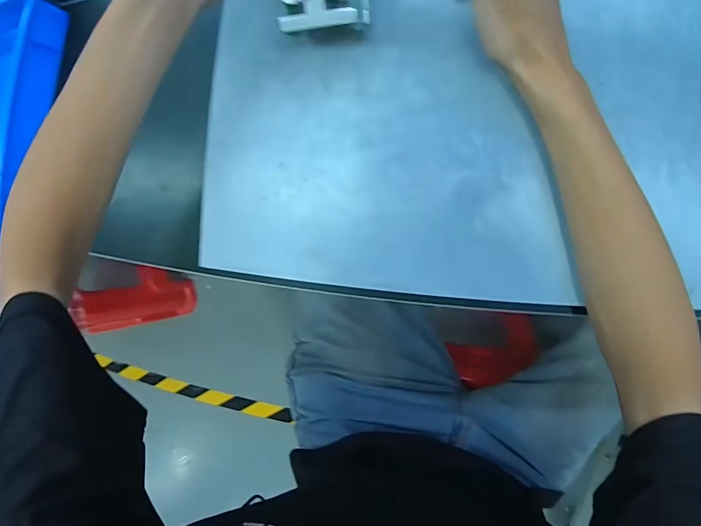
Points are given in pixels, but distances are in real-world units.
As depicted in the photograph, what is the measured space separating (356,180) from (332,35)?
0.12m

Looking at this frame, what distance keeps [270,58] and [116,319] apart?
3.139ft

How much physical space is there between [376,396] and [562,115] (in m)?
0.37

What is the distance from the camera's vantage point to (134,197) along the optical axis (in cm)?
39.1

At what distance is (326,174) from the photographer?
0.33 metres

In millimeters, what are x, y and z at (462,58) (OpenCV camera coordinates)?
(84, -146, 292)

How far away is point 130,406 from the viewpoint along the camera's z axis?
0.31 meters

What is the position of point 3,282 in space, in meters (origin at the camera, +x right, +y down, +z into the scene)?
(-0.240, 0.022, 0.241)

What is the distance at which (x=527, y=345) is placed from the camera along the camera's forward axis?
2.625ft

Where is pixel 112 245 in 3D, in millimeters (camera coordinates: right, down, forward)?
(-236, -12, 398)

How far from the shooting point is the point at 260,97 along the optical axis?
1.084 feet

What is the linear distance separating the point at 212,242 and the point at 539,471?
473mm

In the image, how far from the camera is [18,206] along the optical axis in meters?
0.23

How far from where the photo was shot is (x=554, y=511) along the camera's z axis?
51.5 centimetres

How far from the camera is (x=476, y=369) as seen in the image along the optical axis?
2.103 ft

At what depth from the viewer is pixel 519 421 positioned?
0.50 m
